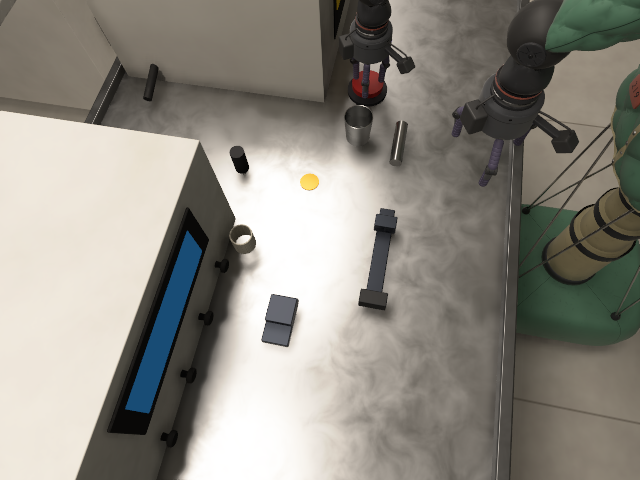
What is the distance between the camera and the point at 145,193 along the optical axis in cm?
68.4

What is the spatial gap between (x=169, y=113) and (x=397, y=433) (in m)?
0.829

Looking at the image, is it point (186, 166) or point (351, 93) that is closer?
point (186, 166)

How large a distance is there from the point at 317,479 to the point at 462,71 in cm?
90.9

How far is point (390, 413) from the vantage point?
80.2 centimetres

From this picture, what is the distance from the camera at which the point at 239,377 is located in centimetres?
83.7

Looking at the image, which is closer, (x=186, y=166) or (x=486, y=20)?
(x=186, y=166)

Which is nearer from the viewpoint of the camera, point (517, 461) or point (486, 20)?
point (486, 20)

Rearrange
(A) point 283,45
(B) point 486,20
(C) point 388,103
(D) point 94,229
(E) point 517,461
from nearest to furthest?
1. (D) point 94,229
2. (A) point 283,45
3. (C) point 388,103
4. (B) point 486,20
5. (E) point 517,461

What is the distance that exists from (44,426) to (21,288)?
187 mm

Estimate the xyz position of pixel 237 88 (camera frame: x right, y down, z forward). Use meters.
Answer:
(-0.191, -0.350, 1.090)

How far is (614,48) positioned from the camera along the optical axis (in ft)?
7.241

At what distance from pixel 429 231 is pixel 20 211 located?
69.7 cm

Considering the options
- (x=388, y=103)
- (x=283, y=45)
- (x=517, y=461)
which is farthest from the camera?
(x=517, y=461)

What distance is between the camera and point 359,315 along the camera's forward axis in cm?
87.3

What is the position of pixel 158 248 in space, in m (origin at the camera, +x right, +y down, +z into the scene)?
(-0.222, 0.012, 0.648)

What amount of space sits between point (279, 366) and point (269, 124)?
1.744 feet

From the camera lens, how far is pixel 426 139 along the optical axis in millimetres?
1022

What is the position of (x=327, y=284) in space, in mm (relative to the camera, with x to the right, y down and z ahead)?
(14, 85, 899)

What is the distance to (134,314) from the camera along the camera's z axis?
61.1 centimetres

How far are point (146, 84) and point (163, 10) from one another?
0.629ft

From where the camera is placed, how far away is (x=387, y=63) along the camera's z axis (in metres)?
1.002

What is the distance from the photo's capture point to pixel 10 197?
0.691 m
